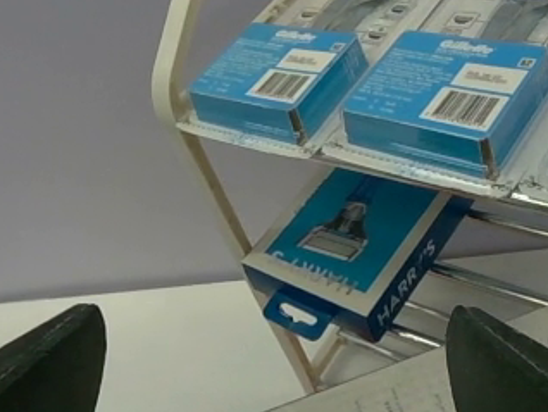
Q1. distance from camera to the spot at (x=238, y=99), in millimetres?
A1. 375 millimetres

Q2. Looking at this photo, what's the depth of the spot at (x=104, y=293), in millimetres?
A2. 850 millimetres

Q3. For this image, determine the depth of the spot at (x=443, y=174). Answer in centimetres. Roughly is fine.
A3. 32 centimetres

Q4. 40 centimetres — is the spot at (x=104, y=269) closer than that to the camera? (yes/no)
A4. no

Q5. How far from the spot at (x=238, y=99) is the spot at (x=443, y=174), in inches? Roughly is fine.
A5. 5 inches

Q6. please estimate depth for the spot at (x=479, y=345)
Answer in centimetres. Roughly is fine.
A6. 12 centimetres

